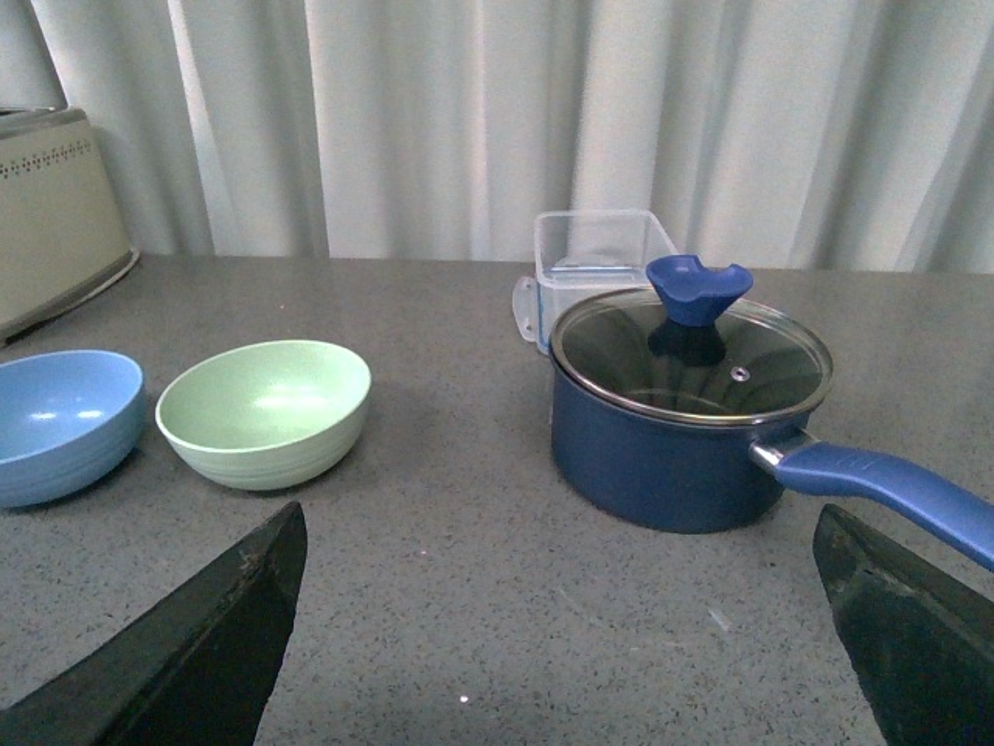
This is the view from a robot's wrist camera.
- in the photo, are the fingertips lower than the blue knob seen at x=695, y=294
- Yes.
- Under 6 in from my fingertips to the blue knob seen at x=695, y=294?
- No.
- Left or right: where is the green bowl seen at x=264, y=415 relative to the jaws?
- The answer is left.
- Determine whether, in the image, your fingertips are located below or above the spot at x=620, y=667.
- The fingertips appear above the spot at x=620, y=667 in the image.
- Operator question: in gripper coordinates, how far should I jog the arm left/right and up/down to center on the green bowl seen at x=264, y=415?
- Shift 18.2 cm left and 18.2 cm down.
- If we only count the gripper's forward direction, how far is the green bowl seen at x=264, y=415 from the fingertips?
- About 30.6 cm, forward only.
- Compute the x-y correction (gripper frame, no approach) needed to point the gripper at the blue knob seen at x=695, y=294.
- Go 10.4 cm right and 6.5 cm down.
